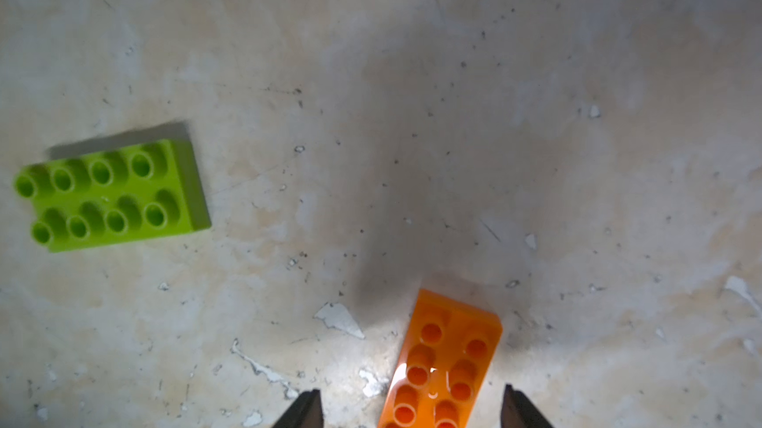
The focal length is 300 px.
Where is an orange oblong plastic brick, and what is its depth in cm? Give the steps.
Position in the image: (452, 340)
Edge pixels: (395, 372), (475, 400)
Size in the image = sqrt((475 - 395)^2 + (400 - 372)^2) = 85 px
True size: about 3.0 cm
Distance = focal length * true size / size in the image = 300 * 3.0 / 85 = 10.6 cm
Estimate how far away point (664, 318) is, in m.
0.106
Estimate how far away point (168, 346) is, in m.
0.129
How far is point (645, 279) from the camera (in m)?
0.104
